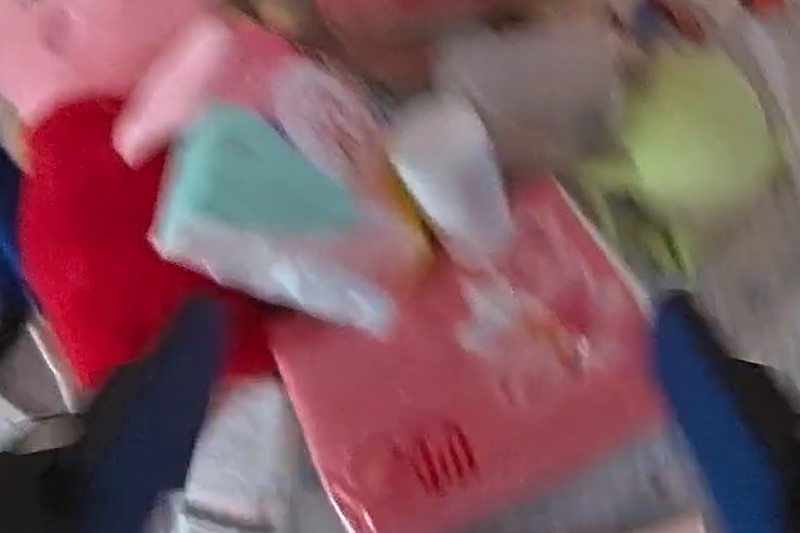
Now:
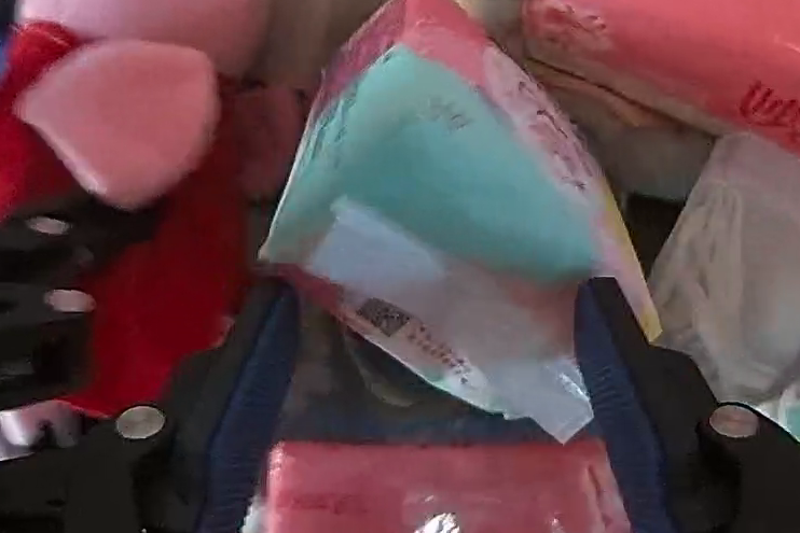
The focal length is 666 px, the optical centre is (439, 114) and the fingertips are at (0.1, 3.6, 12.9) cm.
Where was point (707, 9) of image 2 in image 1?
out of view
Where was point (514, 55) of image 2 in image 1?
[313, 45]
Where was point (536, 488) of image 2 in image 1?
[440, 263]
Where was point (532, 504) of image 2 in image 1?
[440, 279]
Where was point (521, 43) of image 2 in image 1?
[322, 22]
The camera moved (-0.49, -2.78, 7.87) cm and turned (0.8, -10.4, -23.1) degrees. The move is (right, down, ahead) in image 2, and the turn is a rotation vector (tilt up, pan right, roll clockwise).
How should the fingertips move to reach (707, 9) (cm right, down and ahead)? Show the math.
Match in image 1: out of view, so can't triangulate
Estimated depth ≈ 13.9 cm
Right of the camera ≈ 6.0 cm
Down from the camera ≈ -2.4 cm
From the fingertips = (right, down, depth) − fingertips = (6.0, -2.4, 13.9) − (0.1, 3.6, 12.9) = (5.9, -6.0, 1.0) cm
Would closing now pinch that exact spot? no
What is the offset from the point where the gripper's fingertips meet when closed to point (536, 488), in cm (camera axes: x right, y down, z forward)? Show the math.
Match in image 1: (440, 263)
Lens distortion: too large to triangulate
Estimated depth ≈ 13.2 cm
Right of the camera ≈ 2.2 cm
Down from the camera ≈ 8.4 cm
From the fingertips = (right, down, depth) − fingertips = (2.2, 8.4, 13.2) − (0.1, 3.6, 12.9) = (2.1, 4.8, 0.3) cm
Would closing now pinch that exact spot? no
